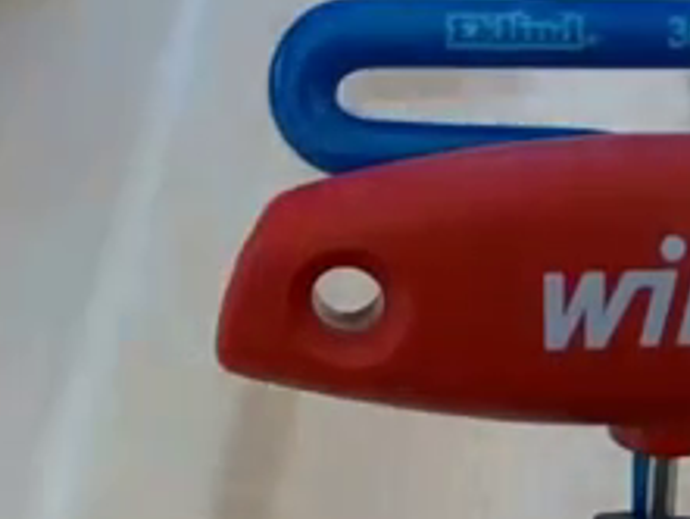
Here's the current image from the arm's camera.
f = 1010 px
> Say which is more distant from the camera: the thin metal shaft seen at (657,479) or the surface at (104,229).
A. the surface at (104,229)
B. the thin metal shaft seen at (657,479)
A
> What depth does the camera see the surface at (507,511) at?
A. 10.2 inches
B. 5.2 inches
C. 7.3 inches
C
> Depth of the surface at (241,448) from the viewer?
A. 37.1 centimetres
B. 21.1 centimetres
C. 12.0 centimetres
B
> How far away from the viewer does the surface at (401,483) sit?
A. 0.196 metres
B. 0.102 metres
A
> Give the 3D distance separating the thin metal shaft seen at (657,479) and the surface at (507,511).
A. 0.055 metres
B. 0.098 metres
B
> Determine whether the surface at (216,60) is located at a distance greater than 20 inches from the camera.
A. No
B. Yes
A
